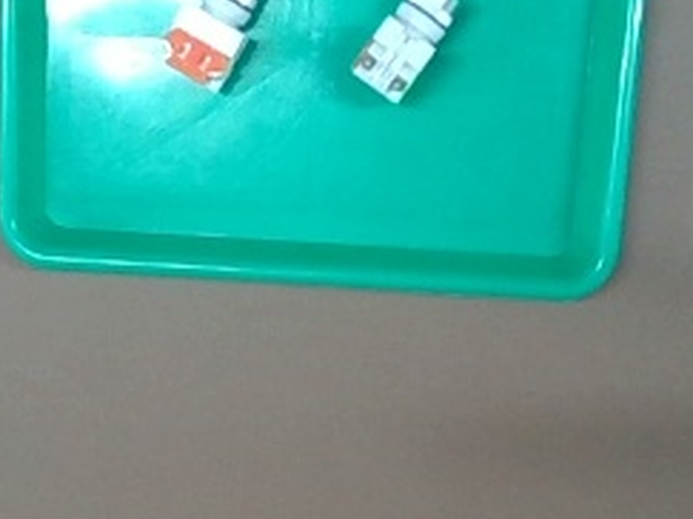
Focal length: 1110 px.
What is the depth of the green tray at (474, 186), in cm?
58.4
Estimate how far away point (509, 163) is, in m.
0.612
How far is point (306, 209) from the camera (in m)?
0.622
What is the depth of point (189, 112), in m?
0.613
